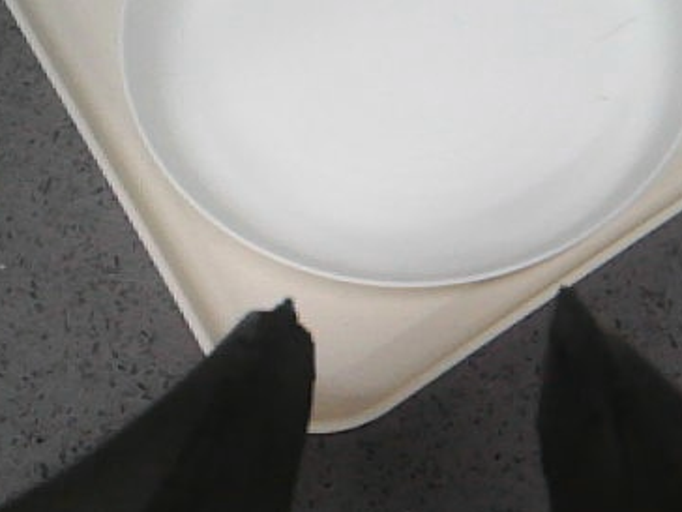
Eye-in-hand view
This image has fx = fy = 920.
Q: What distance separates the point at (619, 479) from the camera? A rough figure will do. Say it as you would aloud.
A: ninety-three millimetres
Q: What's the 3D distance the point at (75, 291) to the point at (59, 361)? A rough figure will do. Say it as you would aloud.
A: twenty-one millimetres
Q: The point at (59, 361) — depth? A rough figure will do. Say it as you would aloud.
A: two hundred seventy-nine millimetres
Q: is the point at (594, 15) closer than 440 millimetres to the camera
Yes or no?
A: yes
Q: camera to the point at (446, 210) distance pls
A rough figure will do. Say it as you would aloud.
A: two hundred seventy-seven millimetres
